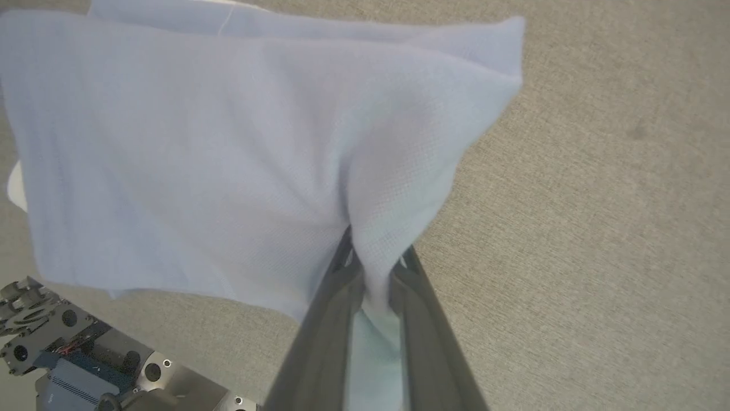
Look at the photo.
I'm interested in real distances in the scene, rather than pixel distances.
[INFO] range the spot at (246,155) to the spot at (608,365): 26.3 cm
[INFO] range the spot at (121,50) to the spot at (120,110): 3.7 cm
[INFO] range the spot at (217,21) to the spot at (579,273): 26.9 cm
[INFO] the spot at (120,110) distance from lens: 16.6 cm
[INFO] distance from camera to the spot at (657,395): 17.8 cm
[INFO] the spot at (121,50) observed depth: 16.4 cm
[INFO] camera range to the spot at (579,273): 17.3 cm
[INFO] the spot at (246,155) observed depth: 16.0 cm
